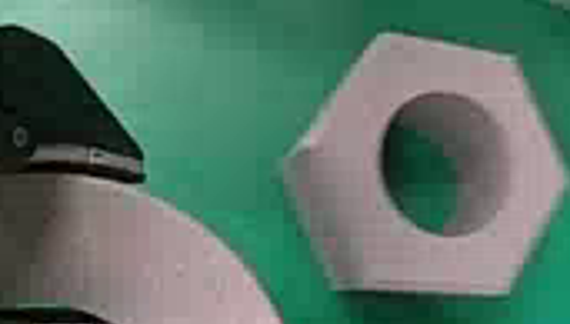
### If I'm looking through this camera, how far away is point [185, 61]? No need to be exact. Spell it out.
Twenty-nine centimetres.

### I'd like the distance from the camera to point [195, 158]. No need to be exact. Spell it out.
Twenty-eight centimetres.

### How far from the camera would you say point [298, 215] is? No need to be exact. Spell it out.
Twenty-eight centimetres.

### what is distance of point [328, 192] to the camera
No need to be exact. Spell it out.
Twenty-four centimetres.

